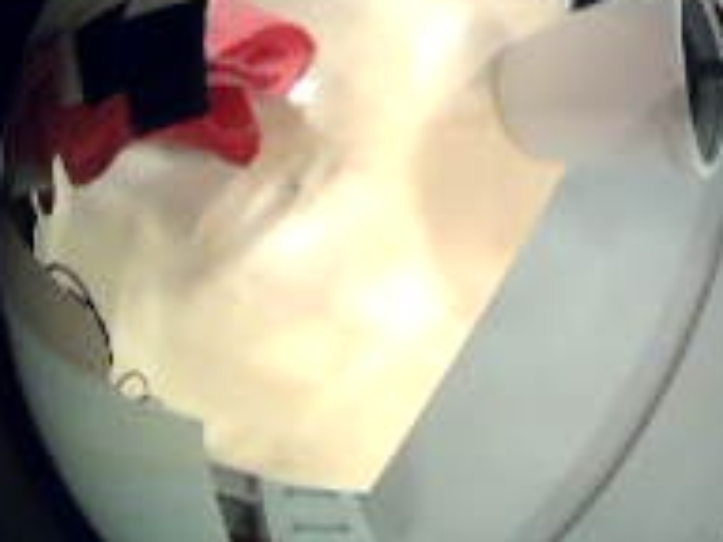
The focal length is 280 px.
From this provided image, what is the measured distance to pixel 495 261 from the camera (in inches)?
12.75

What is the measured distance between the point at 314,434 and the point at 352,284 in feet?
0.666

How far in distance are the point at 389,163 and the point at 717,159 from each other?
0.320 meters

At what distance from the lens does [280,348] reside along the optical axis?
308 mm

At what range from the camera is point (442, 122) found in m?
0.258

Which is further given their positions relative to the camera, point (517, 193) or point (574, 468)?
point (574, 468)

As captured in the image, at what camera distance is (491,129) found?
268 millimetres

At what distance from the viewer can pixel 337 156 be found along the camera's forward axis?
258 millimetres

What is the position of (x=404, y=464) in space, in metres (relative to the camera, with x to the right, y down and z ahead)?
(0.085, 0.696, 0.953)

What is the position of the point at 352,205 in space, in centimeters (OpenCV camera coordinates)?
(-1.1, -6.0, 27.4)

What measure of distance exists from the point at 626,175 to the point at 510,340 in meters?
0.625

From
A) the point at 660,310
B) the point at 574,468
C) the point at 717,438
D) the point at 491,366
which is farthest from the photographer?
the point at 491,366

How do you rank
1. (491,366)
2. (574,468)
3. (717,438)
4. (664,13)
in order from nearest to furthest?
(664,13) < (717,438) < (574,468) < (491,366)

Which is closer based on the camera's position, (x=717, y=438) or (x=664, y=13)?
(x=664, y=13)

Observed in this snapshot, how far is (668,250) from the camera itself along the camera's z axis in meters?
0.388

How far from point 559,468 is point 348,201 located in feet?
2.406

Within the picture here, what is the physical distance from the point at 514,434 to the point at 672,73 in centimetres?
82.6

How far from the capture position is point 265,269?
28.1 cm

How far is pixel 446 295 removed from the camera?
12.81 inches

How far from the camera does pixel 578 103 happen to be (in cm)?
15.2

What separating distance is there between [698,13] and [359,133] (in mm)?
348

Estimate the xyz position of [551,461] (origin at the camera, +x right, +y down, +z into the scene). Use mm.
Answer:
(387, 492, 522)

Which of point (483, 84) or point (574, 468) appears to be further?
point (574, 468)
